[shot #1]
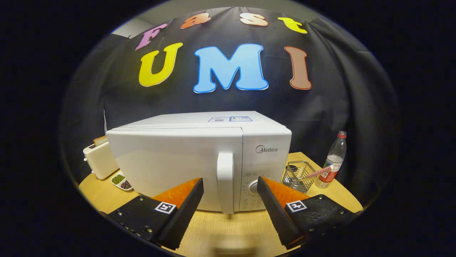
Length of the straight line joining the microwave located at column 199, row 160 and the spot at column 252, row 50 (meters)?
Roughly 0.578 m.

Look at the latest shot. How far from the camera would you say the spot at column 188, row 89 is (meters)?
Roughly 0.495 m.

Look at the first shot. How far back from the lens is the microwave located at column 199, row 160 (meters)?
Roughly 0.154 m.

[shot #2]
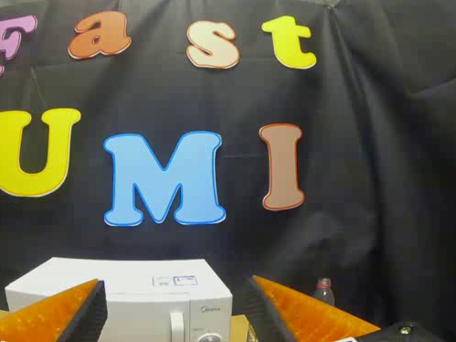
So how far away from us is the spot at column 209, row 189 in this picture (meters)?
Roughly 0.833 m.

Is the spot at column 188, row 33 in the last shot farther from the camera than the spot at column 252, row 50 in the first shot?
Yes.

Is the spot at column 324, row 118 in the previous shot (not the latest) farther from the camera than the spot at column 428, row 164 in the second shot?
No.

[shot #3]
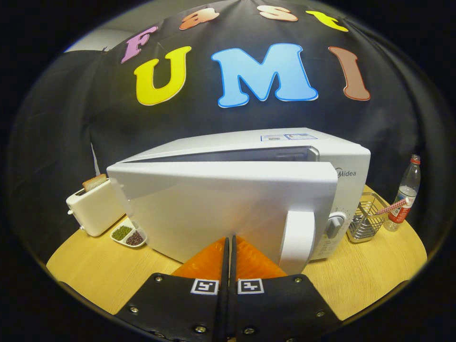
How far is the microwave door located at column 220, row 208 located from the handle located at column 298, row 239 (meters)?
Roughly 0.069 m.

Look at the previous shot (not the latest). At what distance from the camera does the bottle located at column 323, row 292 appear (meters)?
Roughly 0.528 m.

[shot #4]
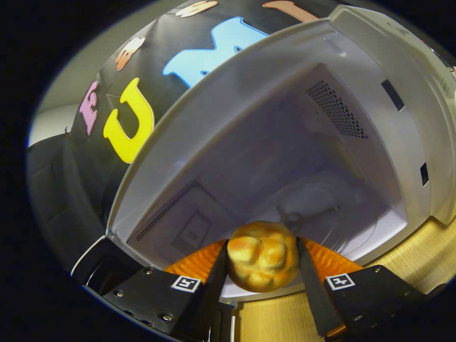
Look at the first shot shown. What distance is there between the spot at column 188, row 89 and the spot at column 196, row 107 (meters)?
Roughly 0.109 m.

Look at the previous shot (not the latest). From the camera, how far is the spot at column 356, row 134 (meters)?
Roughly 0.401 m.

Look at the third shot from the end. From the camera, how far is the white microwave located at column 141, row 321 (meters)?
Roughly 0.392 m.

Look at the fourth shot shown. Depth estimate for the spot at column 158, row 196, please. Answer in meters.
Roughly 0.101 m.

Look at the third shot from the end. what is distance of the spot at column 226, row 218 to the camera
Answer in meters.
Roughly 0.834 m.

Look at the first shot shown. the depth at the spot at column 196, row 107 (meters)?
Roughly 0.520 m.

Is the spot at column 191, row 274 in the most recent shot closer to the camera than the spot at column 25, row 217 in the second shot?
Yes.

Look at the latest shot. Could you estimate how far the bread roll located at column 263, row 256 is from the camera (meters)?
Roughly 0.095 m.

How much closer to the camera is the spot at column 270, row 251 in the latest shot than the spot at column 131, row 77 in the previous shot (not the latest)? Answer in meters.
0.407 m.

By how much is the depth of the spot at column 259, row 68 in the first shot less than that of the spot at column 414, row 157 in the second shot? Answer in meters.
0.287 m.

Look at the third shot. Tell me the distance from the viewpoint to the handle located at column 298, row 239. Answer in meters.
Roughly 0.091 m.

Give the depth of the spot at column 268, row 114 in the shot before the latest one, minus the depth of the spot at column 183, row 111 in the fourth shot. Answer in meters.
0.404 m.

